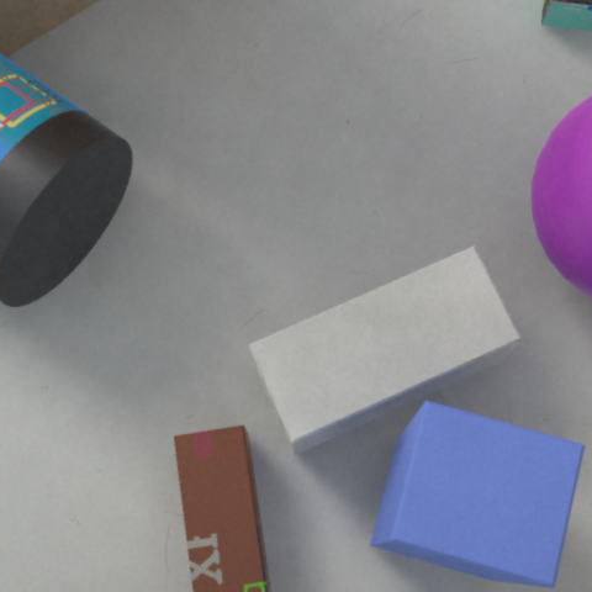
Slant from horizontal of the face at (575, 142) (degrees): 53
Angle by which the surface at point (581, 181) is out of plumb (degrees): 40
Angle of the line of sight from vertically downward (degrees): 14
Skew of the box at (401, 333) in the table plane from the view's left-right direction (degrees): 24
